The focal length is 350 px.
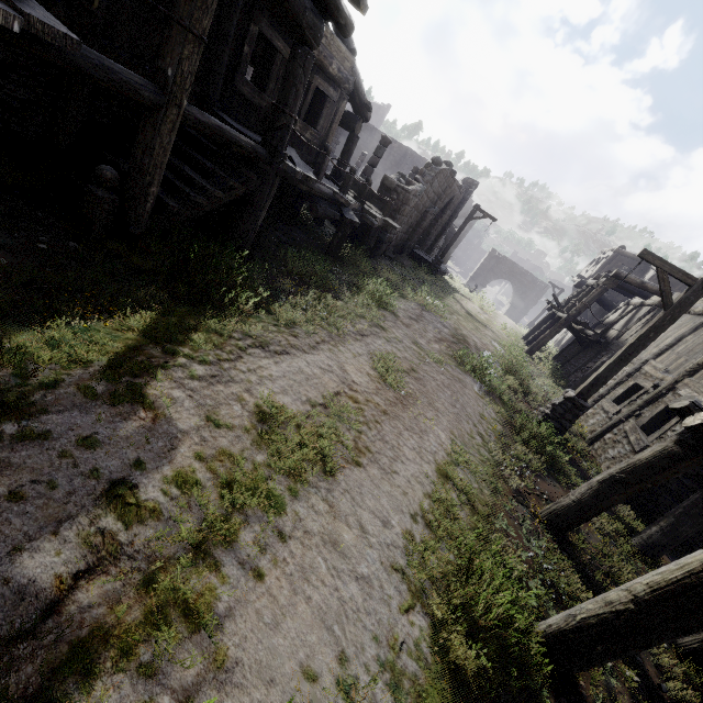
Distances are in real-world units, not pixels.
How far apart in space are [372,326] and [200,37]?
557 cm

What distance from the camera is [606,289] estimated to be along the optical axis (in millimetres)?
15984

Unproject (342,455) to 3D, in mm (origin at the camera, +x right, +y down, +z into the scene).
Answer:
(-107, 1185, 4012)

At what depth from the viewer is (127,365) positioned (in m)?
3.47

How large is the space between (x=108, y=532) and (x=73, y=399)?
1.17m

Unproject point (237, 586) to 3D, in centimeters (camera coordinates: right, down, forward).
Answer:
(-80, 165, 247)

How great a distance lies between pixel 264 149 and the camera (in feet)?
21.7

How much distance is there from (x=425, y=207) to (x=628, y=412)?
1354 cm

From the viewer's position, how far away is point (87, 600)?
203 centimetres

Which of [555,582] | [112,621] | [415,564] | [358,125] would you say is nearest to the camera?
[112,621]

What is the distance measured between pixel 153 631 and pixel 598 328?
23.6m

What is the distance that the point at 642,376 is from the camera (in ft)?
38.0

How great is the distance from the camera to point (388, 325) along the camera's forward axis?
8.81 m

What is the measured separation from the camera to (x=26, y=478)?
2303 millimetres

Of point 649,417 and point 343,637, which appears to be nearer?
point 343,637

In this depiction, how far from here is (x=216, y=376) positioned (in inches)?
157

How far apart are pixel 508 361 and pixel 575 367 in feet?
25.8

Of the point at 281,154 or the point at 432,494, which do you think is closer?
the point at 432,494

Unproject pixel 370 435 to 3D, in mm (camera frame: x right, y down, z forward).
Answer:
(255, 1117, 4672)

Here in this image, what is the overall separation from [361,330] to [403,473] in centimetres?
385

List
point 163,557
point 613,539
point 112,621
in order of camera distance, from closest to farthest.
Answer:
point 112,621, point 163,557, point 613,539

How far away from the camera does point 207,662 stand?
81.1 inches
